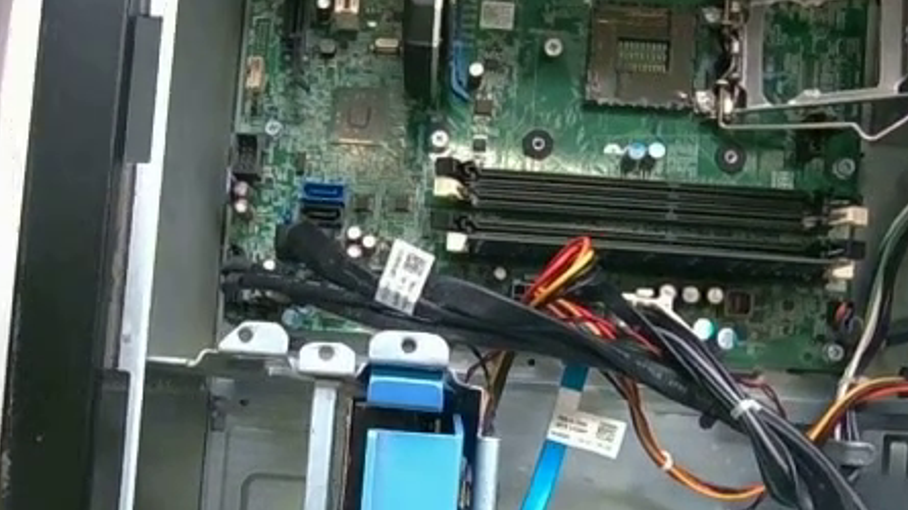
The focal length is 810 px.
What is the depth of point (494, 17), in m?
0.323
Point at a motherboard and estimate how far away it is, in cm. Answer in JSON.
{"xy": [490, 62], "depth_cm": 32.1}
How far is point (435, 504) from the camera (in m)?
0.178
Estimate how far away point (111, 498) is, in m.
0.170
